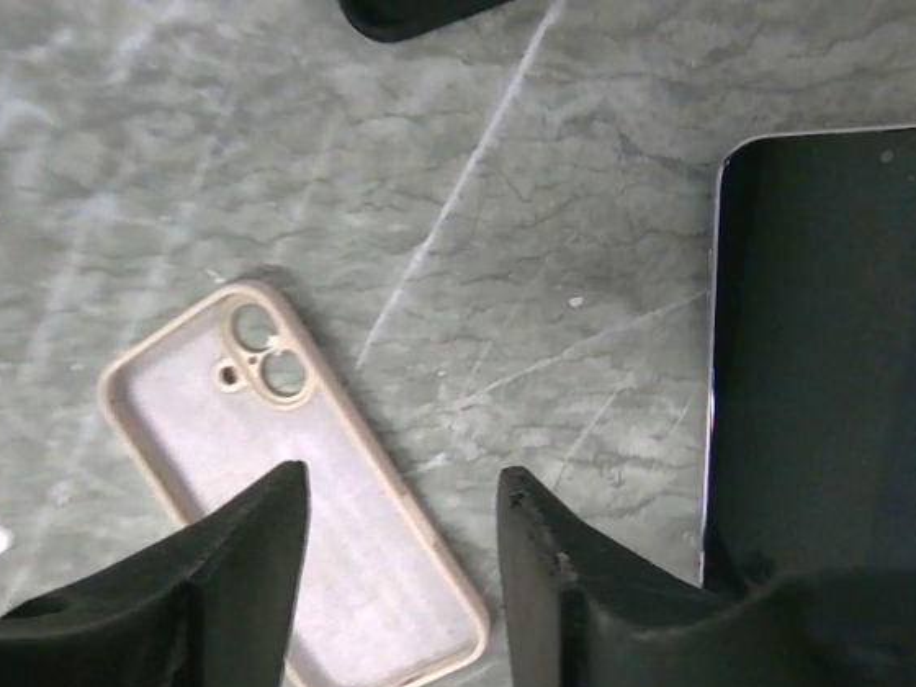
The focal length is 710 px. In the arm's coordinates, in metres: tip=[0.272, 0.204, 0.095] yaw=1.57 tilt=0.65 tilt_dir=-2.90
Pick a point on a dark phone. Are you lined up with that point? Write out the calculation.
Dark phone: at (853, 221)
Spot straight below the gripper: (461, 383)
Offset right in the image ≈ 0.109 m
Offset up in the image ≈ 0.053 m
Image right, in the arm's axes = (cos(yaw), sin(yaw)) = (cos(1.57), sin(1.57)) = (0.001, 1.000)
Image up, in the arm's axes = (-sin(yaw), cos(yaw)) = (-1.000, 0.001)
Move = offset right · image right + offset up · image up = 0.109 · (0.001, 1.000) + 0.053 · (-1.000, 0.001) = (-0.053, 0.109) m
Target = tip + move = (0.272, 0.204) + (-0.053, 0.109) = (0.219, 0.313) m
Distance to move = √((-0.053)² + 0.109²) = 0.121 m
Lined up (within 0.02 m)? 0.121 ≥ 0.02, so no
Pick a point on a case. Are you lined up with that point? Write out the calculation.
Case: at (216, 413)
Spot straight below the gripper: (461, 383)
Offset right in the image ≈ -0.085 m
Offset up in the image ≈ -0.013 m
Image right, in the arm's axes = (cos(yaw), sin(yaw)) = (cos(1.57), sin(1.57)) = (0.001, 1.000)
Image up, in the arm's axes = (-sin(yaw), cos(yaw)) = (-1.000, 0.001)
Move = offset right · image right + offset up · image up = -0.085 · (0.001, 1.000) + (-0.013) · (-1.000, 0.001) = (0.013, -0.085) m
Target = tip + move = (0.272, 0.204) + (0.013, -0.085) = (0.285, 0.119) m
Distance to move = √(0.013² + (-0.085)²) = 0.086 m
Lined up (within 0.02 m)? 0.086 ≥ 0.02, so no
